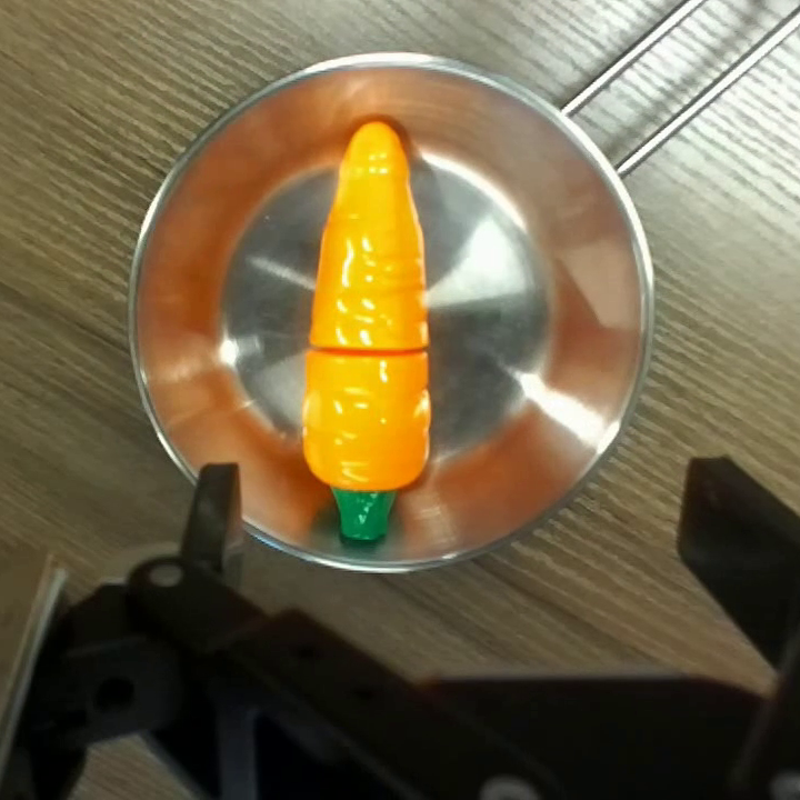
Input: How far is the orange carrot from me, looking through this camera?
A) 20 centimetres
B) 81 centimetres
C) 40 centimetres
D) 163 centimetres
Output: A)
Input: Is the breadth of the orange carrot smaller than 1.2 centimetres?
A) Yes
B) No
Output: B)
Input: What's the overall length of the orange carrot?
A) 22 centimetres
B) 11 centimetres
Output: B)
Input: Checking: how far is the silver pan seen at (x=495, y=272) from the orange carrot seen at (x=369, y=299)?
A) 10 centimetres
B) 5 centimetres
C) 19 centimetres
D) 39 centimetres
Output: B)
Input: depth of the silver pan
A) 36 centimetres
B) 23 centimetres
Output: B)
